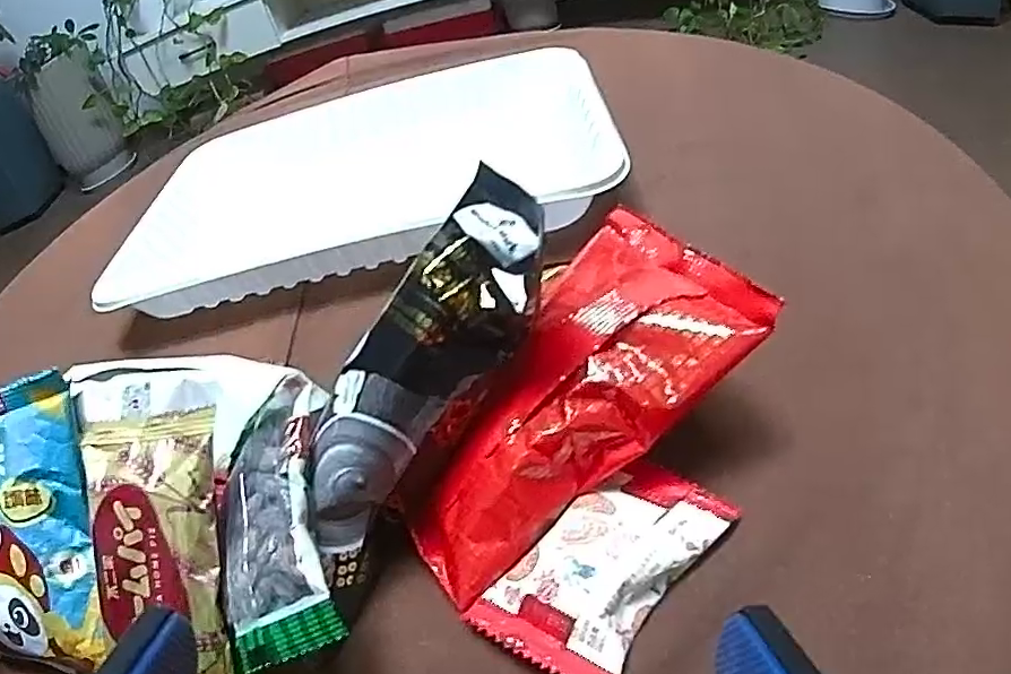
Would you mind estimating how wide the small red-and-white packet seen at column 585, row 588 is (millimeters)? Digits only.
40
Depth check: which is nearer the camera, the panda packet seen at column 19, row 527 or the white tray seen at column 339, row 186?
panda packet
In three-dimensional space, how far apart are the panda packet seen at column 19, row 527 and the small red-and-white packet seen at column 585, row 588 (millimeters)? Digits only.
195
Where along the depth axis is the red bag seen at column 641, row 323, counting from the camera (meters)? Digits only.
0.212
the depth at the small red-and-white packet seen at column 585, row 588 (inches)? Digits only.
7.7
